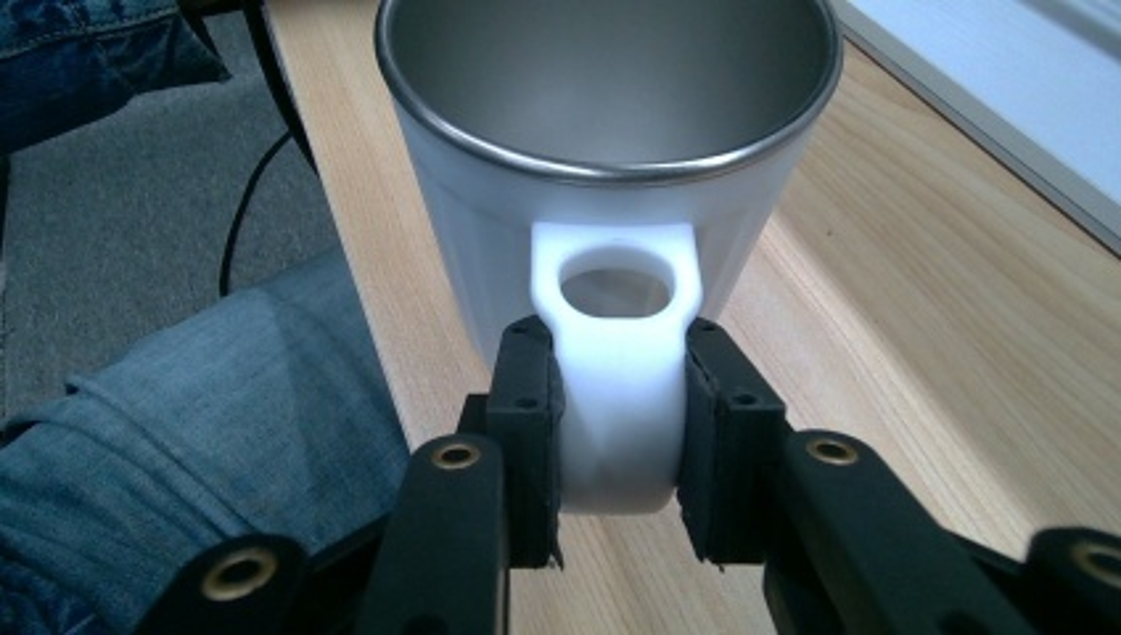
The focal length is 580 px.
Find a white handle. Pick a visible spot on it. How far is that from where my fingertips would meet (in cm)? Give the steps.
Where the fingertips would meet: pixel (605, 350), depth ~ 11.2 cm
White handle: pixel (614, 384), depth ~ 7.5 cm
Ahead = object depth - fingertip depth = 7.5 - 11.2 = -3.7 cm
Right of the fingertips ~ -0.2 cm
Down from the fingertips ~ 0.2 cm
Straight-line distance = sqrt(ahead**2 + right**2 + down**2) = sqrt((-3.7)**2 + (-0.2)**2 + 0.2**2) = 3.7 cm
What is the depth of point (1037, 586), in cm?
5.6
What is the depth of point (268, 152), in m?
1.091
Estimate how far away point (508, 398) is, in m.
0.070
